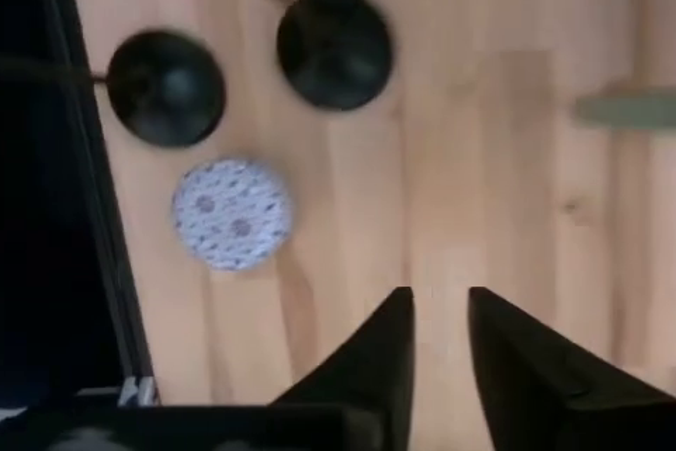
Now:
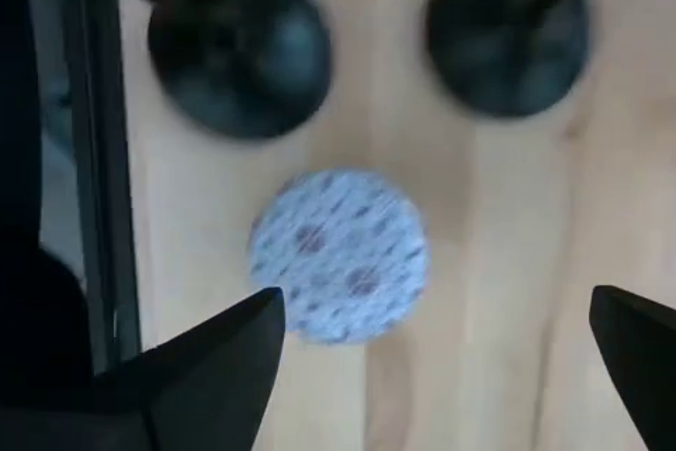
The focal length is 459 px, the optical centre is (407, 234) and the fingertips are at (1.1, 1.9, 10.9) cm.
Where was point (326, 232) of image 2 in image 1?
[214, 198]
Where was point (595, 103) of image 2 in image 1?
[408, 90]
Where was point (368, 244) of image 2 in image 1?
[240, 203]
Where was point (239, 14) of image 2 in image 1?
[148, 69]
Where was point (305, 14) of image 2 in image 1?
[191, 63]
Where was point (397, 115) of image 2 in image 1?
[271, 119]
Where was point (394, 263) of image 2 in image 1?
[258, 214]
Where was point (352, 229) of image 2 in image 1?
[229, 195]
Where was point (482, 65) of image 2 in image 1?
[313, 79]
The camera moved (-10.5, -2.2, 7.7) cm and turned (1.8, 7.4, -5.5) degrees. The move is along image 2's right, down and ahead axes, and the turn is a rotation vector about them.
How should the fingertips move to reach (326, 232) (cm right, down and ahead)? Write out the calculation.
Same point in image 1: (214, 198)
Lens distortion: small
With the camera's turn undone = (214, 198) rotated by (-1.8, -7.4, 5.5) degrees = (145, 188)
Shift in x = 145 − 326 = -181 px
Pixels from centre = 145 − 407 = -262 px
Depth = (focal length × move right − pixels from centre × move ahead) / shift = (459 × (-10.5) − (-262) × 7.7) / (-181) = (-4819.5 − (-2017.4)) / (-181) = -2802.1 / (-181) = 15.5 cm
Right of the camera = (x − centre x) × depth / focal length = (326 − 407) × 15.5 / 459 = -2.7 cm
Down from the camera = (y − centre y) × depth / focal length = (232 − 234) × 15.5 / 459 = -0.1 cm
From the fingertips = (right, down, depth) − fingertips = (-2.7, -0.1, 15.5) − (1.1, 1.9, 10.9) = (-3.8, -2.0, 4.6) cm
Would closing now pinch that exact spot? no
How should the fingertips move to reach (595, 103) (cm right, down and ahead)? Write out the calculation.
Same point in image 1: (408, 90)
Lens distortion: small
With the camera's turn undone = (408, 90) rotated by (-1.8, -7.4, 5.5) degrees = (362, 103)
Shift in x = 362 − 595 = -233 px
Pixels from centre = 362 − 407 = -45 px
Depth = (focal length × move right − pixels from centre × move ahead) / shift = (459 × (-10.5) − (-45) × 7.7) / (-233) = (-4819.5 − (-346.5)) / (-233) = -4473 / (-233) = 19.2 cm
Right of the camera = (x − centre x) × depth / focal length = (595 − 407) × 19.2 / 459 = 7.9 cm
Down from the camera = (y − centre y) × depth / focal length = (103 − 234) × 19.2 / 459 = -5.5 cm
From the fingertips = (right, down, depth) − fingertips = (7.9, -5.5, 19.2) − (1.1, 1.9, 10.9) = (6.8, -7.4, 8.3) cm
Would closing now pinch that exact spot? no
